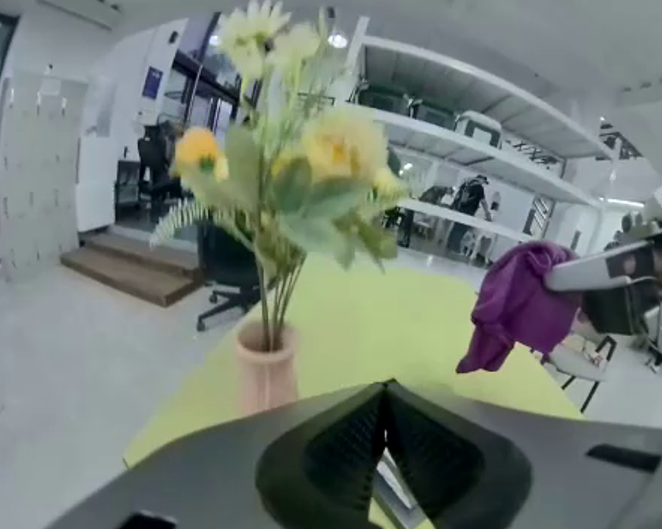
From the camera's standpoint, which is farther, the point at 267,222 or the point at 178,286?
the point at 178,286

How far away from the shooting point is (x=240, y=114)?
5.498 m

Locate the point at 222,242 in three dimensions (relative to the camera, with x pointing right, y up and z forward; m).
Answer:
(-0.790, 0.164, 1.617)

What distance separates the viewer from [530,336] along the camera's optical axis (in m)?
0.163

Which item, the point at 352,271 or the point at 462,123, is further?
the point at 462,123

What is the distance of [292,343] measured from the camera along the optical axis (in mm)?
162

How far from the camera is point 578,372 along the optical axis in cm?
71.4

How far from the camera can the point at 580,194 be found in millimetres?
935

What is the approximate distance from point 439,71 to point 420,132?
1.485 feet

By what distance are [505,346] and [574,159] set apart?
2.420 m

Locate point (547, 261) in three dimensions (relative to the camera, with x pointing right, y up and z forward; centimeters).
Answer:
(20.2, 0.5, 15.4)

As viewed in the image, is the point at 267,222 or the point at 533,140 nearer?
the point at 267,222

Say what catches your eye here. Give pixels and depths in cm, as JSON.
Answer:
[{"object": "cloth", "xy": [524, 306], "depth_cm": 16.9}]

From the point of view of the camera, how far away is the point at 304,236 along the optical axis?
0.473ft

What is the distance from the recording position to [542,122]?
3.233 ft

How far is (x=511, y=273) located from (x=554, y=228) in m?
2.270

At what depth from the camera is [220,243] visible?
5.298 feet

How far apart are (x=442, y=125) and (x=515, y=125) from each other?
0.788 meters
